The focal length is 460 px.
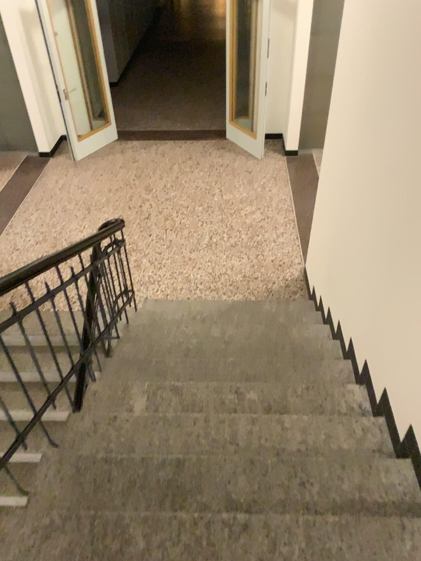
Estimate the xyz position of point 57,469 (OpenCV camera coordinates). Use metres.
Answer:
(-0.65, 0.83, 1.98)

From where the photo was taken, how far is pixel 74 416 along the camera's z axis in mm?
2369

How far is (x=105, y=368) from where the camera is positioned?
2838mm

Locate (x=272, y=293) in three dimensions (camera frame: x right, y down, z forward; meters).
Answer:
(0.58, 0.18, 4.34)

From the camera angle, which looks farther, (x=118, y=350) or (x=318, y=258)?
(x=318, y=258)

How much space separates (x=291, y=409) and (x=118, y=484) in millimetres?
960

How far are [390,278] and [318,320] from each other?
1.51 meters

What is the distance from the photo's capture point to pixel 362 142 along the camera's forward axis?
2.70 meters

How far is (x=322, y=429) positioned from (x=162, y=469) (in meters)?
0.80

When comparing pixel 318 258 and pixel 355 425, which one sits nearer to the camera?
pixel 355 425

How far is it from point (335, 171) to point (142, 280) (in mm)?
2124

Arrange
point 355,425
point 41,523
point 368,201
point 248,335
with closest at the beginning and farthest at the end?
point 41,523
point 355,425
point 368,201
point 248,335

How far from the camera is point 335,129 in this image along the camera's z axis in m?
3.37

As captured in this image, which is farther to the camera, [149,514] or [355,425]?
[355,425]

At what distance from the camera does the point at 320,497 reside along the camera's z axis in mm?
1779

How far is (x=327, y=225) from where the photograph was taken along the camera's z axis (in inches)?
146

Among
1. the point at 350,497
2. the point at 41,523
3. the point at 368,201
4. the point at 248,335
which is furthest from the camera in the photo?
the point at 248,335

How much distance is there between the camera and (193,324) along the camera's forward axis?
358 centimetres

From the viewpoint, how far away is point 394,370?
2.17 m

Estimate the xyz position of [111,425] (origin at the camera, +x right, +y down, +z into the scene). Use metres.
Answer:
(-0.48, 0.74, 2.29)

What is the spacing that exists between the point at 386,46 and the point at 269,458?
80.2 inches

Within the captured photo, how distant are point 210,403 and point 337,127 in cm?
213

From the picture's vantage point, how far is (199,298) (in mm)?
4211
